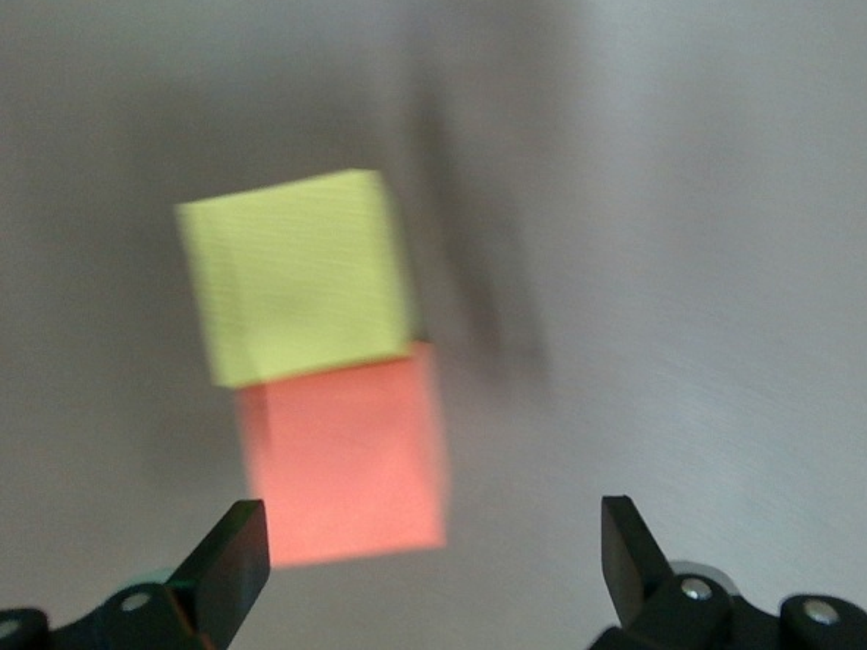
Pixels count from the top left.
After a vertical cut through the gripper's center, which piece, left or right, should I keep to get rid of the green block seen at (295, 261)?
right

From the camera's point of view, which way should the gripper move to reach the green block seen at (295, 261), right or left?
left

